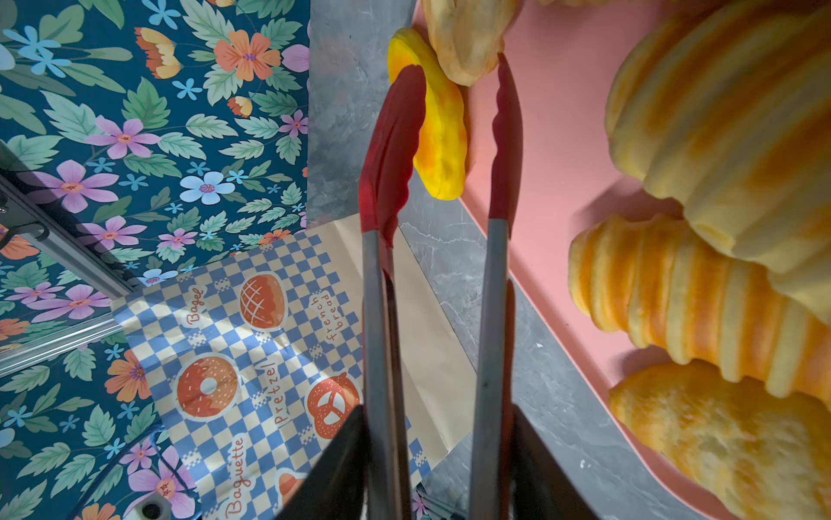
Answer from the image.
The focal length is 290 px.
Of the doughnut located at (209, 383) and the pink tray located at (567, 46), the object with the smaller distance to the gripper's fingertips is the pink tray.
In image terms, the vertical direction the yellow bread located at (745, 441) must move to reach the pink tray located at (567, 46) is up.
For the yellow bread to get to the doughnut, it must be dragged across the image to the left.
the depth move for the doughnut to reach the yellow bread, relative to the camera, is closer
